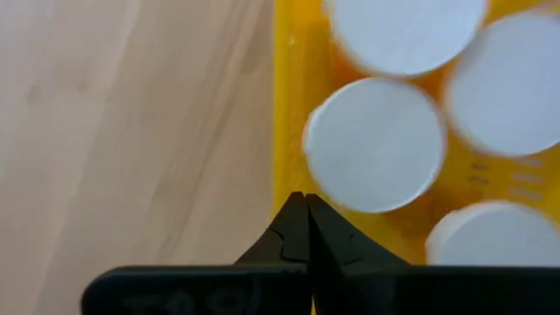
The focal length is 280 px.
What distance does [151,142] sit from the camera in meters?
0.17

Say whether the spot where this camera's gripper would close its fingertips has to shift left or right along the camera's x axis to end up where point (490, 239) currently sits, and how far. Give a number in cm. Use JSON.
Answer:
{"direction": "right", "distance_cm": 6.2}

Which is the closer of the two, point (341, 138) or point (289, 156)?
point (341, 138)

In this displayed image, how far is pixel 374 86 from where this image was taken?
0.09 meters

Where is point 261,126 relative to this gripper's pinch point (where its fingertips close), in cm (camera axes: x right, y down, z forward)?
(-2.2, -3.8, 5.4)

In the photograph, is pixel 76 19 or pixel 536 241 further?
pixel 76 19

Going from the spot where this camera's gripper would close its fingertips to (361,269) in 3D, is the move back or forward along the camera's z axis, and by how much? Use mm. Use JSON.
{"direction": "back", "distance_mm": 53}

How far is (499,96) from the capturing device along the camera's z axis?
92mm

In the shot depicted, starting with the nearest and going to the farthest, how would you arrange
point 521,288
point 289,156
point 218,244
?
point 521,288 < point 289,156 < point 218,244

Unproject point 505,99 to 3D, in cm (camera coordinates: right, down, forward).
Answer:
(7.4, -2.0, 9.2)

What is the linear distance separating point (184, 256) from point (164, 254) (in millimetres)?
13

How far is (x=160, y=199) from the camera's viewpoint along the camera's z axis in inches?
6.75

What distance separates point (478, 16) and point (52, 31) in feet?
0.68

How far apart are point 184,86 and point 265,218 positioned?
0.09 m

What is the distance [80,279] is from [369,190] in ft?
0.63

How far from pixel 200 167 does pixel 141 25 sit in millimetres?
86

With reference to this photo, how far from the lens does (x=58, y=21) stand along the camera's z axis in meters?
0.16

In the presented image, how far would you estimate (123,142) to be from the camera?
167 millimetres

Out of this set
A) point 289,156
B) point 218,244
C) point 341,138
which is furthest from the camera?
point 218,244

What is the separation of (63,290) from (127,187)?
0.08 metres

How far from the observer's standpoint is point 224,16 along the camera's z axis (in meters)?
0.16

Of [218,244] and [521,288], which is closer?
[521,288]

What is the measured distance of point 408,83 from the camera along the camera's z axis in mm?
94

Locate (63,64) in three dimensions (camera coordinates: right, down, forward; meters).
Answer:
(-0.126, -0.055, 0.162)

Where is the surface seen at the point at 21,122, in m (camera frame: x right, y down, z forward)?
(-0.155, -0.022, 0.167)

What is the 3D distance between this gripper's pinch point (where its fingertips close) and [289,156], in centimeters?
4.9

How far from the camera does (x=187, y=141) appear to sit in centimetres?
16.6
